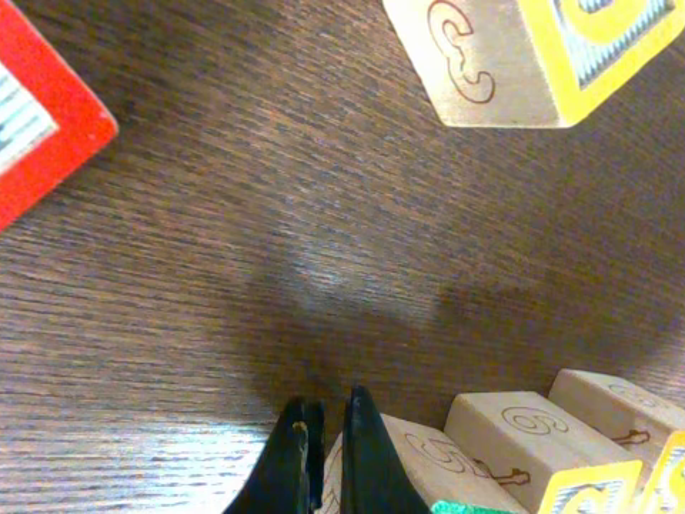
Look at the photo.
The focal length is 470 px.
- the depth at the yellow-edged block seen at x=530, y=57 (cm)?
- 6.8 centimeters.
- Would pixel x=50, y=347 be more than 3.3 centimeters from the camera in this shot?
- Yes.
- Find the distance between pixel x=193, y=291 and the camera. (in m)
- 0.085 meters.
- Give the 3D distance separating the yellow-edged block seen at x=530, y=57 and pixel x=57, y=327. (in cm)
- 8.6 centimeters.
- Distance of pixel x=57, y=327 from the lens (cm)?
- 7.6 centimeters.
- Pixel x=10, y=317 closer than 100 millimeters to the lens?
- Yes.
